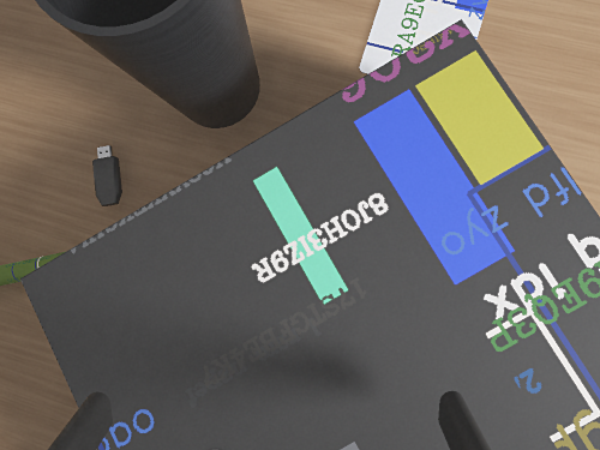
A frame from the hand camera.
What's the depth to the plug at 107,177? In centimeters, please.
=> 24.9 cm.
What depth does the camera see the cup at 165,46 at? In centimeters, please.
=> Roughly 15.6 cm.
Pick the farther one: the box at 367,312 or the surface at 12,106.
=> My answer is the surface at 12,106.
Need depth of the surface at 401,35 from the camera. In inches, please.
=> The camera is 9.7 in from the surface at 401,35.
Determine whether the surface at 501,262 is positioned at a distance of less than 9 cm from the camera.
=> no
